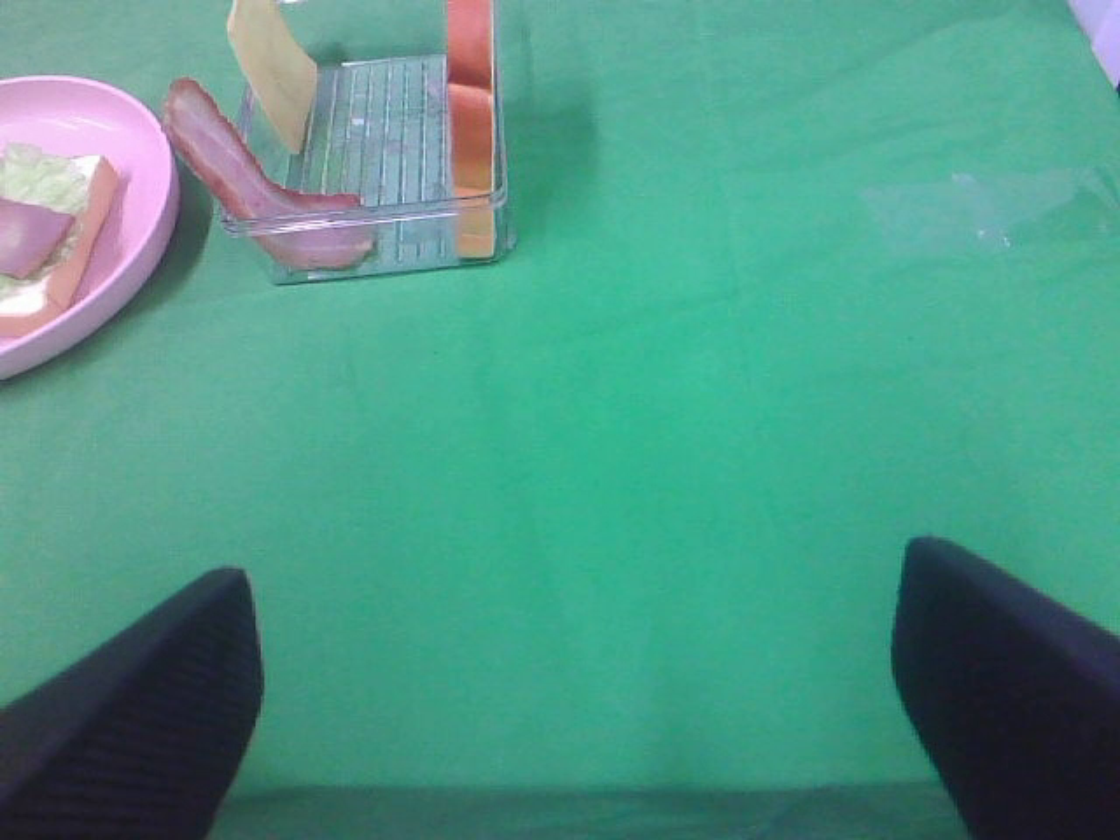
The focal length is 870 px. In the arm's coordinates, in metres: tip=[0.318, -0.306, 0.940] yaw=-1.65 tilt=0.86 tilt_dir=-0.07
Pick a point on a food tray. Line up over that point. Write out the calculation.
Food tray: at (377, 158)
Spot straight below the gripper: (553, 764)
Gap right in the image ~ -0.094 m
Gap up in the image ~ 0.310 m
Image right, in the arm's axes = (cos(yaw), sin(yaw)) = (cos(-1.65), sin(-1.65)) = (-0.079, -0.997)
Image up, in the arm's axes = (-sin(yaw), cos(yaw)) = (0.997, -0.079)
Move = gap right * image right + gap up * image up = -0.094 * (-0.079, -0.997) + 0.310 * (0.997, -0.079) = (0.316, 0.069) m
Goal = tip + move = (0.318, -0.306) + (0.316, 0.069) = (0.634, -0.237) m
Distance to move = sqrt(0.316**2 + 0.069**2) = 0.323 m
Lined up already (within 0.02 m)? 0.323 >= 0.02, so no
